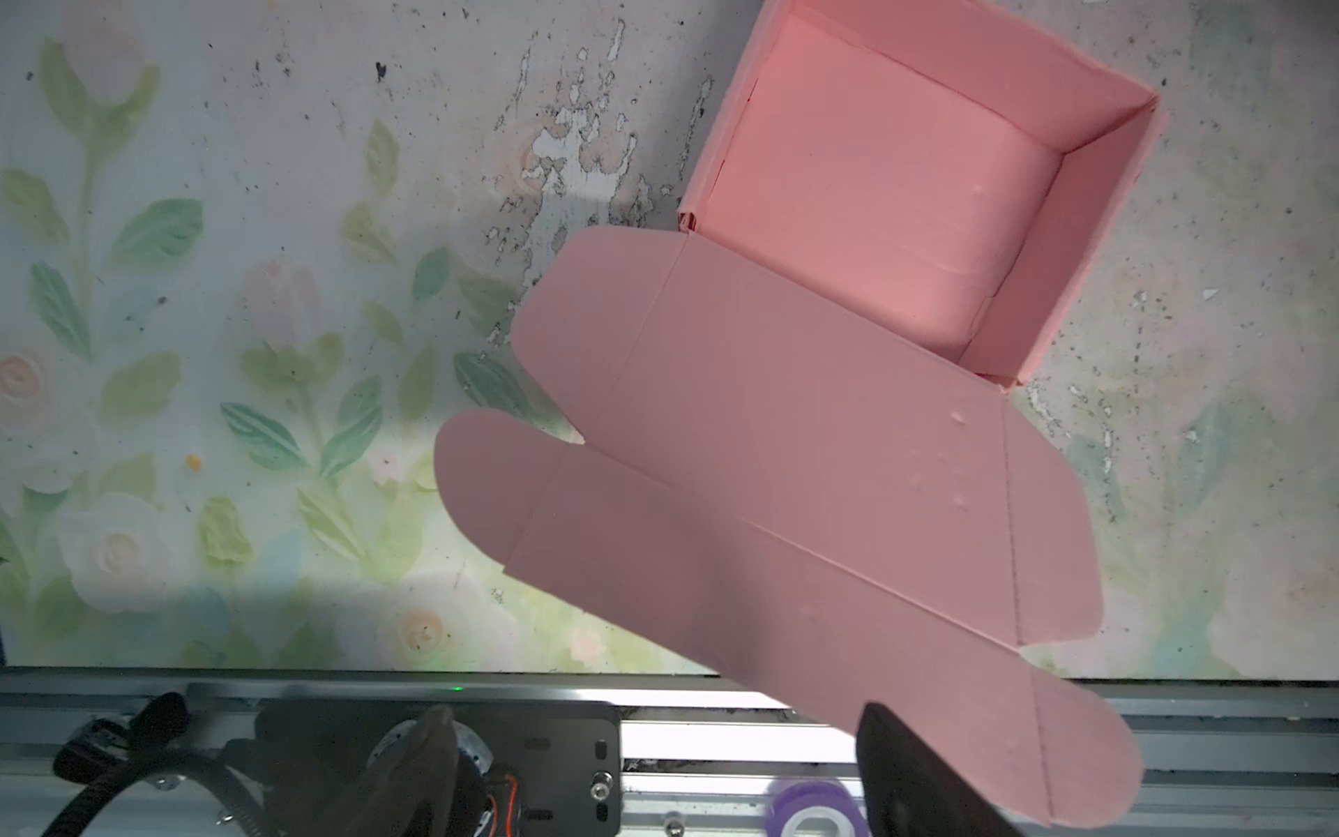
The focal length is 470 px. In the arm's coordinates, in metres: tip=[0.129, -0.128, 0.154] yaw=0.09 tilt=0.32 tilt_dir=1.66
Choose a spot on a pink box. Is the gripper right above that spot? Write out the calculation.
Pink box: at (927, 149)
Where the gripper would land: (647, 515)
Gap right in the image ≈ 0.131 m
Gap up in the image ≈ 0.163 m
Image right, in the arm's axes = (cos(yaw), sin(yaw)) = (cos(0.09), sin(0.09)) = (0.996, 0.090)
Image up, in the arm's axes = (-sin(yaw), cos(yaw)) = (-0.090, 0.996)
Move = gap right × image right + gap up × image up = 0.131 × (0.996, 0.090) + 0.163 × (-0.090, 0.996) = (0.116, 0.174) m
New position = tip + move = (0.129, -0.128) + (0.116, 0.174) = (0.245, 0.046) m
Length of the move = √(0.116² + 0.174²) = 0.209 m
Lined up (within 0.02 m)? 0.209 ≥ 0.02, so no
